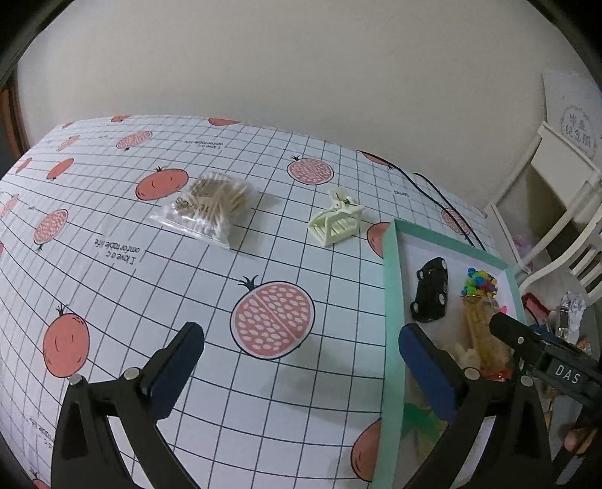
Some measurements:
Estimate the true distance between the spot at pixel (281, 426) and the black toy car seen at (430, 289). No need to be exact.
roughly 7 inches
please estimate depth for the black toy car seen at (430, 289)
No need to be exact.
roughly 8 inches
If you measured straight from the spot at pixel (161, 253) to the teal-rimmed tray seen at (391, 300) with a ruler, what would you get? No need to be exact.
roughly 8 inches
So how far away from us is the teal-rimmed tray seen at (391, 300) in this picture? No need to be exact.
roughly 8 inches
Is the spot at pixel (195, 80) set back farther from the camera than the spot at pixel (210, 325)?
yes
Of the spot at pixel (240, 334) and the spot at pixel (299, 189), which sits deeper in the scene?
the spot at pixel (299, 189)
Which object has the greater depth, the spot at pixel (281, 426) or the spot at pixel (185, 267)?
the spot at pixel (185, 267)
